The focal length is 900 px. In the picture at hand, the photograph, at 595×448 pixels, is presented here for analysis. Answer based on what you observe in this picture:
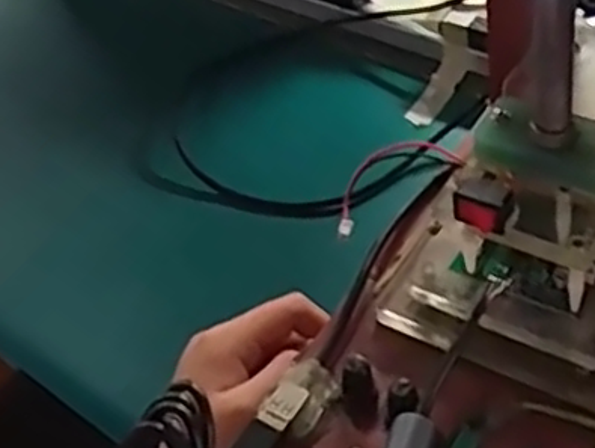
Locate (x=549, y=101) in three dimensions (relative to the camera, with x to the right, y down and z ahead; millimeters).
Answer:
(97, -46, 334)

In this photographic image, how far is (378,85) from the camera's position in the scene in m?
0.63

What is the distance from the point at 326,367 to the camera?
0.38m

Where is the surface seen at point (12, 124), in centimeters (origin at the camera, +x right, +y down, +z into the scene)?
(-21.6, -7.9, 71.9)

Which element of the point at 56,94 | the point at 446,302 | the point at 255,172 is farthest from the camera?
the point at 56,94

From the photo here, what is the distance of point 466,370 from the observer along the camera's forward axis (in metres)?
0.37

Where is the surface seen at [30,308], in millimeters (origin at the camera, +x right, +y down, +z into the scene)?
(-223, 68, 820)

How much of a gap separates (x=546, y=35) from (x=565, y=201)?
7.5cm

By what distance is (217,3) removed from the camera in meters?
0.71

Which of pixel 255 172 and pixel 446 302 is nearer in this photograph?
pixel 446 302

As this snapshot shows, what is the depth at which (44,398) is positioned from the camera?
0.85 m

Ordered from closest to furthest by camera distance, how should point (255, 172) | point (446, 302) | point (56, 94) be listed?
point (446, 302) < point (255, 172) < point (56, 94)

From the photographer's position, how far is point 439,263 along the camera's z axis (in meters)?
0.38

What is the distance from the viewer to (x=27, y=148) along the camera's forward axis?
73.7 centimetres

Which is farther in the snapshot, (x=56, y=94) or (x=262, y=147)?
(x=56, y=94)

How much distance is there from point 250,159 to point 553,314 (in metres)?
0.29

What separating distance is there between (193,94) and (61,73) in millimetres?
178

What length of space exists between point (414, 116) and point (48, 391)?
1.438 feet

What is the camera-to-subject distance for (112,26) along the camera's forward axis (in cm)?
77.1

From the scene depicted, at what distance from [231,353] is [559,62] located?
0.20 m

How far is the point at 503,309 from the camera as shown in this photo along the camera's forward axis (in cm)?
36.4

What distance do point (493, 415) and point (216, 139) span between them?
0.31 m
